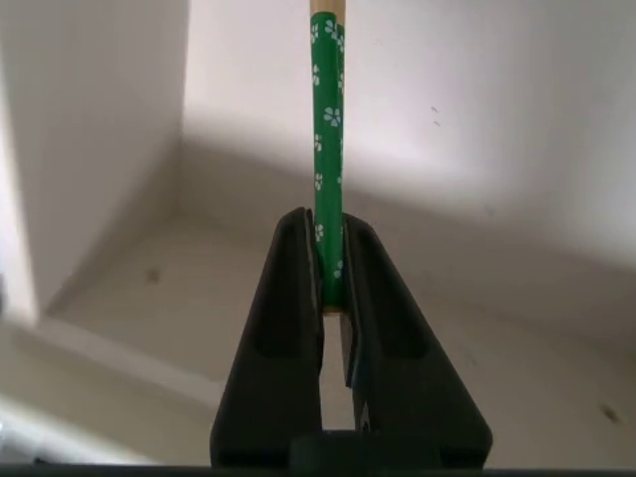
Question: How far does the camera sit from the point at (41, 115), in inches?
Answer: 6.6 inches.

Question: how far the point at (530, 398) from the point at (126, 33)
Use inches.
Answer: 10.9 inches.

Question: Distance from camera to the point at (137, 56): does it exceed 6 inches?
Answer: Yes.

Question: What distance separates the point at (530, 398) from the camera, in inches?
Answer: 9.3 inches.

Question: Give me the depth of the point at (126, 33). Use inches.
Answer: 8.0 inches.

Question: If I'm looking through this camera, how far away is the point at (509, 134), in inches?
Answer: 9.8 inches.

